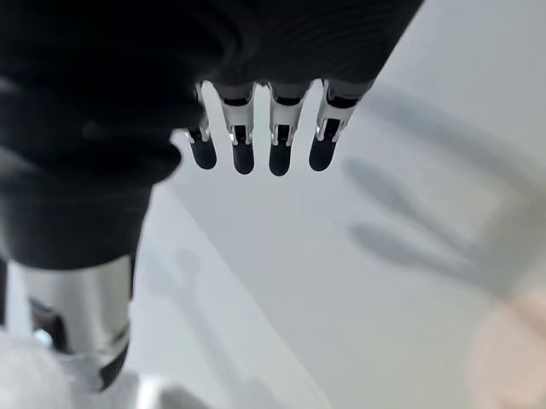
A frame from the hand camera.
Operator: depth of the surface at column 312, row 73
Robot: roughly 3.2 in
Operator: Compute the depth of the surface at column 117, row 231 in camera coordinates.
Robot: roughly 2.9 in
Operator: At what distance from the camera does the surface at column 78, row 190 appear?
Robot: roughly 2.4 in
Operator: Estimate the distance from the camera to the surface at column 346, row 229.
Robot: roughly 13.9 in
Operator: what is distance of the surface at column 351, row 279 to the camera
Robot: roughly 14.0 in
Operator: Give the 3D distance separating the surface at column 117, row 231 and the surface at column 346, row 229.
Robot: roughly 12.5 in
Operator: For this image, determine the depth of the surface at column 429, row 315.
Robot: roughly 12.1 in
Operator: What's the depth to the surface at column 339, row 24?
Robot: roughly 2.5 in
